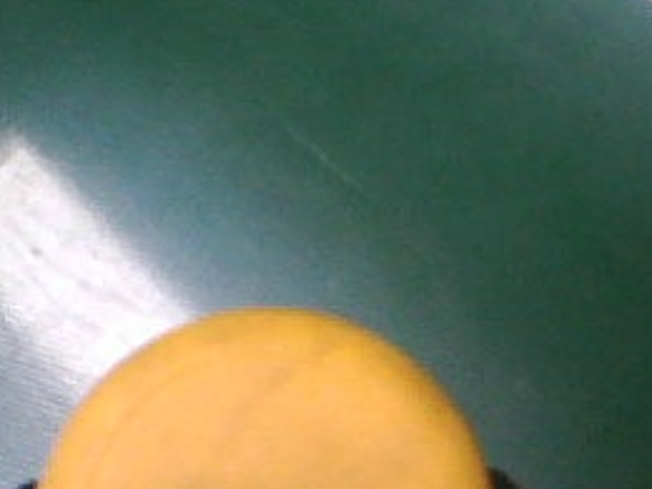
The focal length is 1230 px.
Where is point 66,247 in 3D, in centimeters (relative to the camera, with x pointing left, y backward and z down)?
(4.0, -18.6, 0.0)

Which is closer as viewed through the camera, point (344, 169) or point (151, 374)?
point (151, 374)

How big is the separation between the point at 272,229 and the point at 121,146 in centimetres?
2.8

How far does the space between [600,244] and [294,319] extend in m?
0.088

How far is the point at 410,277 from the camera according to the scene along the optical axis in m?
0.182

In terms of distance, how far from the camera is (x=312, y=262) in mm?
184

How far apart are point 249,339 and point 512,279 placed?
8.6 cm

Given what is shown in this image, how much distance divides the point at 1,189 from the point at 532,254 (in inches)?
3.21

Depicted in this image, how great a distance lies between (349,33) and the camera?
7.66 inches

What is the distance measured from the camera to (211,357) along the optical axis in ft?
0.330

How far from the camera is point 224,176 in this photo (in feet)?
0.618

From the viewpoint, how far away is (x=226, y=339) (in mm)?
102

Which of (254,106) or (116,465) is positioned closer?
(116,465)

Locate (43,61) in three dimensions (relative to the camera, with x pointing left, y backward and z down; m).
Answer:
(0.045, -0.196, -0.029)

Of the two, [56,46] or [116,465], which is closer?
[116,465]

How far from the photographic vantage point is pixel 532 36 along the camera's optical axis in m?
0.193

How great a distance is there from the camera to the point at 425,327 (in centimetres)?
18.0

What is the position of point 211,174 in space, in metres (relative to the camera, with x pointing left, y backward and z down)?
(0.018, -0.189, -0.011)

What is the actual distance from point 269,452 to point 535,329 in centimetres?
9.0

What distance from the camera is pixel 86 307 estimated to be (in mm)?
183

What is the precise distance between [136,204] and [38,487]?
0.301ft
